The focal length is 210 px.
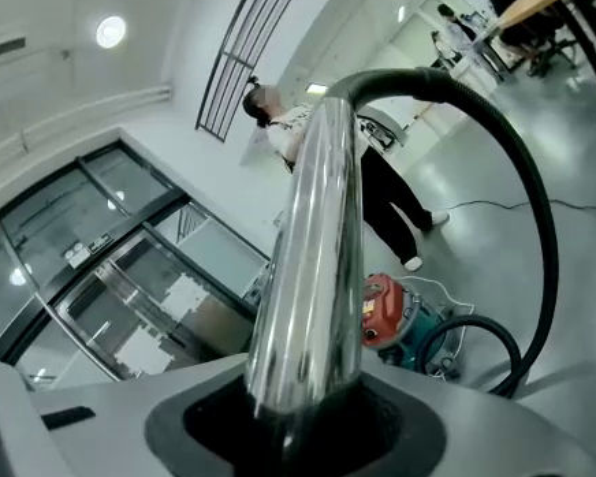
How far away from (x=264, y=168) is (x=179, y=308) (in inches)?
127.13

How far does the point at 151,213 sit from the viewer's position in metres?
2.78

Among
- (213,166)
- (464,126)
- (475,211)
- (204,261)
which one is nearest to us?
(475,211)

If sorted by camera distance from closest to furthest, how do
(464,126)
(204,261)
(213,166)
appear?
1. (464,126)
2. (204,261)
3. (213,166)

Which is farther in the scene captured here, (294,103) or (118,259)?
(294,103)

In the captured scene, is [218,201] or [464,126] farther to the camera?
[218,201]

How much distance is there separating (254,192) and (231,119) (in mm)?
1506

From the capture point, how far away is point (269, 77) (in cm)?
286.9

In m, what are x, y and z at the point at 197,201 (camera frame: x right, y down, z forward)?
(-1.733, -0.656, 3.390)

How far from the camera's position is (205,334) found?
7.768 feet

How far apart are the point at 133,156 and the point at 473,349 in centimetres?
508.4

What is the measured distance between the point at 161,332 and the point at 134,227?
1.52 metres

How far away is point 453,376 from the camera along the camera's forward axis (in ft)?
2.01

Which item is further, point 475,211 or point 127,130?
point 127,130

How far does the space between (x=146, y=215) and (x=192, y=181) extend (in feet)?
3.02

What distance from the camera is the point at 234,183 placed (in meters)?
3.68

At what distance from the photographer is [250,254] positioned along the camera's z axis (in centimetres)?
344.7

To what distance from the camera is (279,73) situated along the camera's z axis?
2.78 meters

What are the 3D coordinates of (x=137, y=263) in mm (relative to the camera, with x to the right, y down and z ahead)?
(-2139, 297, 2350)

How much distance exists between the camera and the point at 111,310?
6.192 feet

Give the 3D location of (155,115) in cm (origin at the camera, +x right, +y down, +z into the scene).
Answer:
(-298.0, -264.1, 355.4)

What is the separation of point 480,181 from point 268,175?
3761mm

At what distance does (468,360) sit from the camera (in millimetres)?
619
